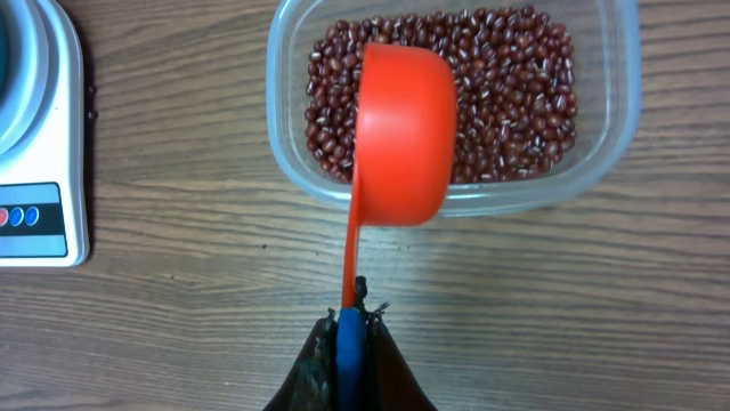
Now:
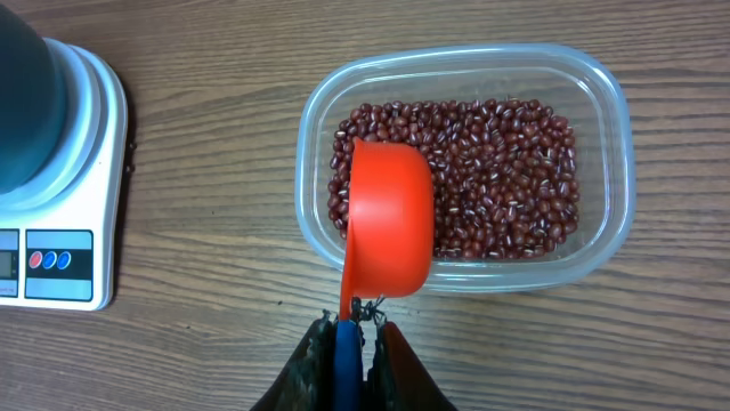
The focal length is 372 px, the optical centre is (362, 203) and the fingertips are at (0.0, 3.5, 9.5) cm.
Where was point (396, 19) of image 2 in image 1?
out of view
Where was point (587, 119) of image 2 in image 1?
[589, 30]
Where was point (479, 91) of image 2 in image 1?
[467, 1]
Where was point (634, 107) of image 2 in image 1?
[641, 13]
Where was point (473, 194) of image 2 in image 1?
[463, 116]
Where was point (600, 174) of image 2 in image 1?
[601, 90]
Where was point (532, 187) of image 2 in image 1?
[526, 104]
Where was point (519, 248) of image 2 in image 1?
[513, 169]
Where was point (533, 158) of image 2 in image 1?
[527, 71]
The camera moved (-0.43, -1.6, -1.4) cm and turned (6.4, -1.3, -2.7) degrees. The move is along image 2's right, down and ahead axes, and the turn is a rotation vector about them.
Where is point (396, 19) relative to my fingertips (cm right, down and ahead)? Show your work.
Same point in image 1: out of view, so can't triangulate
Depth ≈ 27.6 cm
Right of the camera = (x - centre x) · depth / focal length = (396 - 362) · 27.6 / 372 = 2.5 cm
Down from the camera = (y - centre y) · depth / focal length = (19 - 203) · 27.6 / 372 = -13.7 cm
From the fingertips = (right, down, depth) - fingertips = (2.5, -13.7, 27.6) - (0.0, 3.5, 9.5) = (2.5, -17.2, 18.1) cm
Would the fingertips close on that exact spot? no
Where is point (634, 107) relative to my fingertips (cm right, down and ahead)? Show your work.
Same point in image 1: (641, 13)
Lens distortion: small
Corrected for the turn = (641, 13) rotated by (-6.4, 1.3, 2.7) degrees = (648, 73)
Parallax in y = 73 - 107 = -34 px
Pixels from centre = 73 - 203 = -130 px
Depth = (focal length · move down - pixels from centre · move ahead) / parallax = (372 · (-1.6) - (-130) · (-1.4)) / (-34) = (-595.2 - 182) / (-34) = -777.2 / (-34) = 22.9 cm
Right of the camera ≈ 17.0 cm
Down from the camera ≈ -6.0 cm
From the fingertips = (right, down, depth) - fingertips = (17.0, -6.0, 22.9) - (0.0, 3.5, 9.5) = (17.0, -9.5, 13.4) cm
Would the fingertips close on that exact spot? no
